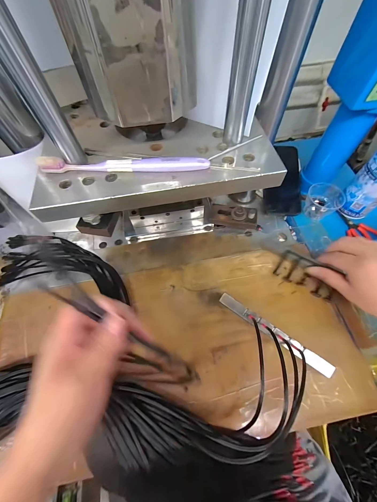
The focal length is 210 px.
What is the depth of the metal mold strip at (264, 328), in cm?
31.5
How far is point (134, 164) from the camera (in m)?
0.223
